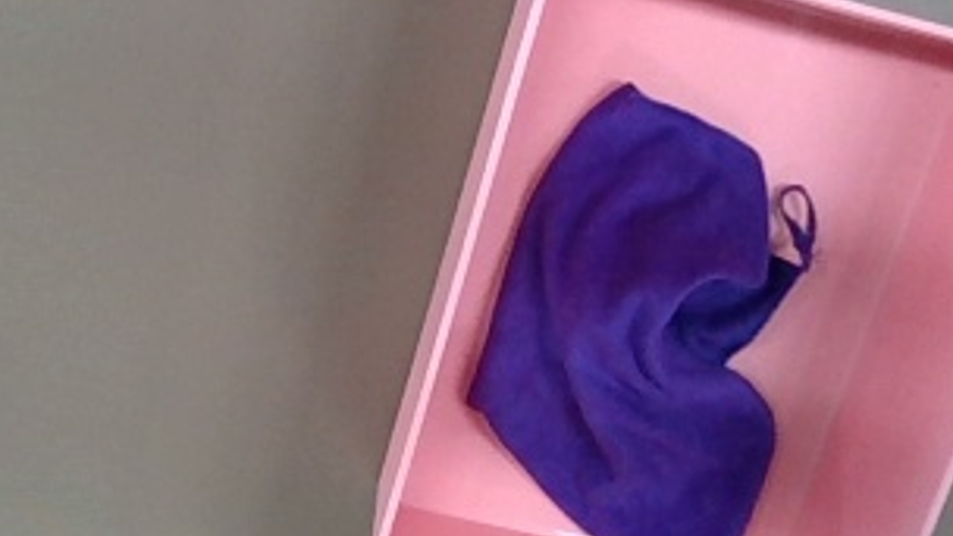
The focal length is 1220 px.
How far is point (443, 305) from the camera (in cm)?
53.5
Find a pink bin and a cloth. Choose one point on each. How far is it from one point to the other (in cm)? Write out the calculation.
Pink bin: at (443, 327), depth: about 51.9 cm
Cloth: at (634, 349), depth: about 58.0 cm
Difference across the image: about 9.7 cm
Depth difference = 58.0 - 51.9 = 6.1 cm
Straight-line distance = sqrt(difference across the image^2 + depth difference^2) = sqrt(9.7^2 + 6.1^2) = 11.5 cm
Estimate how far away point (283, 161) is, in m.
0.592
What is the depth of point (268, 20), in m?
0.574
